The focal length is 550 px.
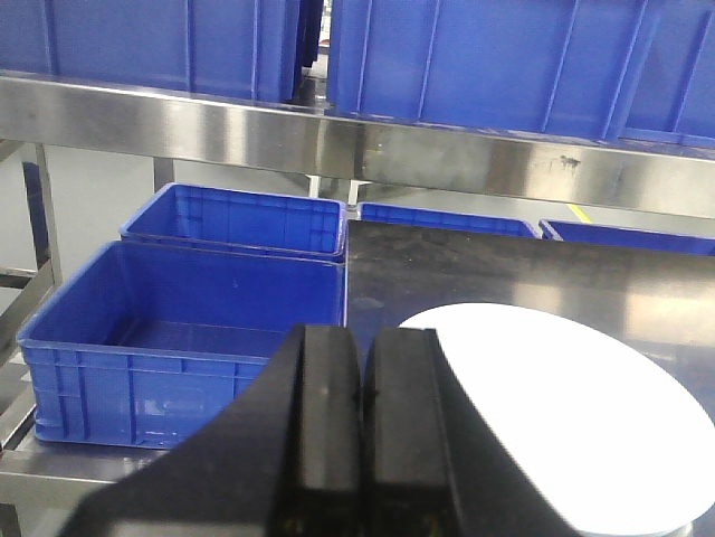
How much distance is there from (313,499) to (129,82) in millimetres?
552

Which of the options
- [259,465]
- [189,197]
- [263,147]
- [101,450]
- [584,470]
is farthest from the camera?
[189,197]

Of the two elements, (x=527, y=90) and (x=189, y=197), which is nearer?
(x=527, y=90)

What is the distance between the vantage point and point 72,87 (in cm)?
51.4

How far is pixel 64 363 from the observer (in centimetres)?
72.3

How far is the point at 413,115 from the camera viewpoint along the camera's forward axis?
590 mm

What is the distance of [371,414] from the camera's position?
0.089 meters

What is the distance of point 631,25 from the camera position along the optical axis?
567 millimetres

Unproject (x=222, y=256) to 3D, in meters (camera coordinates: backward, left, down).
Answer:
(-0.997, 0.219, 0.022)

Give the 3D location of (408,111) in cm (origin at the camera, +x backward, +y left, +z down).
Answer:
(-58.8, -6.7, -14.1)

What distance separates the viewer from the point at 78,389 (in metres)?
0.739

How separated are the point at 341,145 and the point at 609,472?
1.208ft

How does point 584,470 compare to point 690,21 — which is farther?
point 690,21

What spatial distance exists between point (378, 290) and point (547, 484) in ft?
0.661

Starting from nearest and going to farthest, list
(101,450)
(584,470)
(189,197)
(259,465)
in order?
1. (259,465)
2. (584,470)
3. (101,450)
4. (189,197)

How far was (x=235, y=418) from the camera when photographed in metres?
0.082

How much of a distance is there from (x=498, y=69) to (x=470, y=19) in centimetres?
6.0

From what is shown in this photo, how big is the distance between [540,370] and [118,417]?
1.961 feet

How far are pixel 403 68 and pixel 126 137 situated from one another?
282mm

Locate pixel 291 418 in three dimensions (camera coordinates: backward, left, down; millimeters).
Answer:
(-84, 8, 26)

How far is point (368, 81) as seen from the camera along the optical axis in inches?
22.66

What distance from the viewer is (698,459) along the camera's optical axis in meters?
0.290
